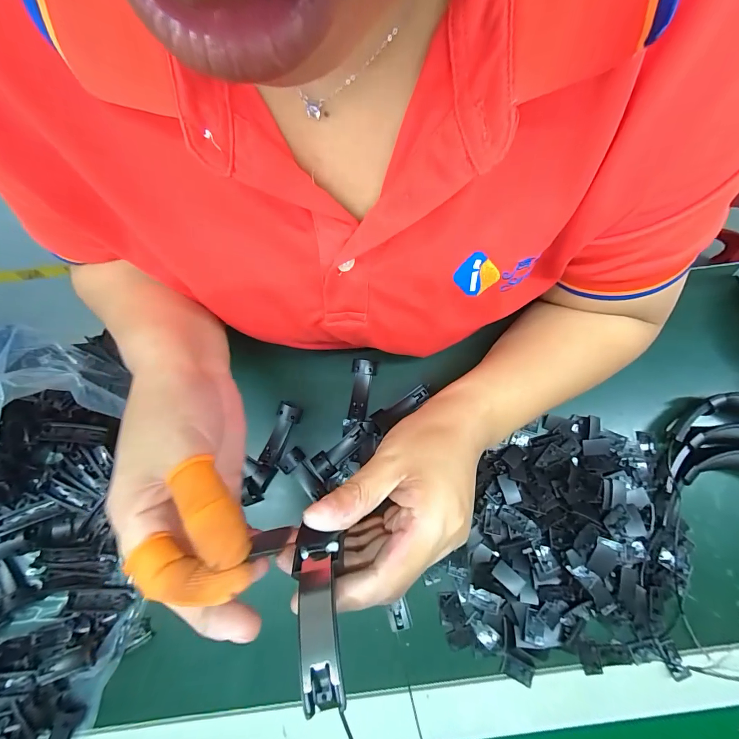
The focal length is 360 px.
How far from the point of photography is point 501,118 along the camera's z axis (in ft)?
0.480

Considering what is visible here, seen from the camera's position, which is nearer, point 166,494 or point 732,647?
point 166,494

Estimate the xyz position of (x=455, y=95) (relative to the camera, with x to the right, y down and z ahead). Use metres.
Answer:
(0.036, -0.116, 0.152)

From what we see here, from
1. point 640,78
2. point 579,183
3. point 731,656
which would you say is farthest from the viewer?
point 731,656

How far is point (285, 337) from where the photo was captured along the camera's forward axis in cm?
27.2

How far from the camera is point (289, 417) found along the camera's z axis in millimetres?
352

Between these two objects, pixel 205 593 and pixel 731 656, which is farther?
pixel 731 656

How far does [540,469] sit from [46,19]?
408 mm

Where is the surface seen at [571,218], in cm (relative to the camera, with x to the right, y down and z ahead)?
(10.5, -7.9, 18.7)

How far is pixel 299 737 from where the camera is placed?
296 millimetres

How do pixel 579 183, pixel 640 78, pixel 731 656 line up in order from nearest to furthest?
pixel 640 78, pixel 579 183, pixel 731 656

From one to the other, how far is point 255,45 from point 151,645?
420 mm

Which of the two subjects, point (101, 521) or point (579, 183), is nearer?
point (579, 183)

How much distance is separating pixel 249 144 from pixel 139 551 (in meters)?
0.191

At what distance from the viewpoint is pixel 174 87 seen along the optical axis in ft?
0.476

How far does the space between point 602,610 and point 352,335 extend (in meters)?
0.310

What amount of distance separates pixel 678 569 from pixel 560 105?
38.2 centimetres

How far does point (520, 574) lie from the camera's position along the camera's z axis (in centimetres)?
30.9

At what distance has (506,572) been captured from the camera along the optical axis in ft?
1.022

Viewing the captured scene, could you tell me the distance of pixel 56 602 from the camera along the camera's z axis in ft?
1.064

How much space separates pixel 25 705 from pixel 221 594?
328 mm

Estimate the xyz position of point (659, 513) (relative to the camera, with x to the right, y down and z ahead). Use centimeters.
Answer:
(25.8, 12.8, 31.9)

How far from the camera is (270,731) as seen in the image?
0.298 meters
